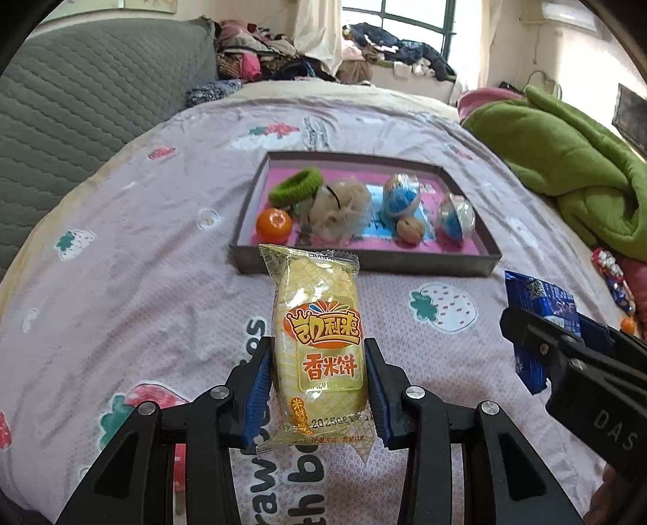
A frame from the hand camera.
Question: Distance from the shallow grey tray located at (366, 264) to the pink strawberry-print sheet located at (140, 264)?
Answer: About 0.247 m, straight-line.

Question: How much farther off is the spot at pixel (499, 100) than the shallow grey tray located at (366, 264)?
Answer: 0.310 m farther.

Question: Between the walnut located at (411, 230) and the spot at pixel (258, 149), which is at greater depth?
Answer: Looks like the spot at pixel (258, 149).

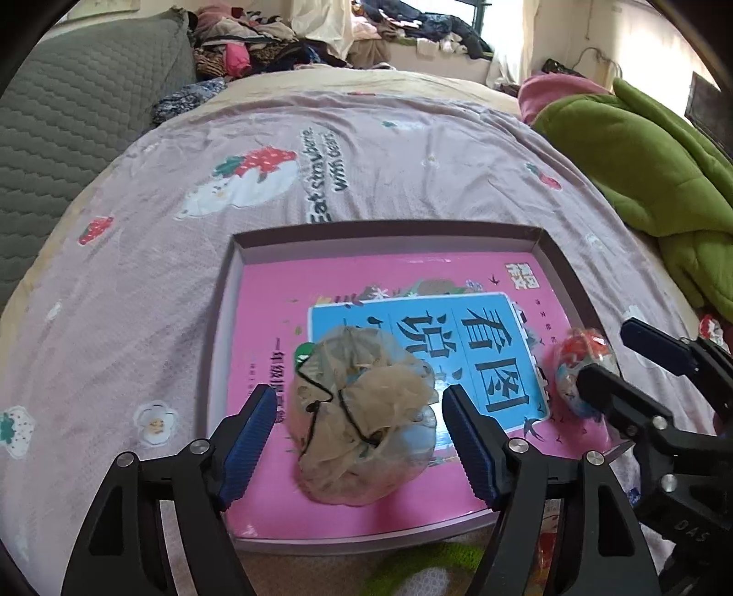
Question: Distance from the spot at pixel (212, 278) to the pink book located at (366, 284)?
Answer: About 0.134 m, straight-line.

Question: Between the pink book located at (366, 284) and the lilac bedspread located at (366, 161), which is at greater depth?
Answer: Looks like the lilac bedspread.

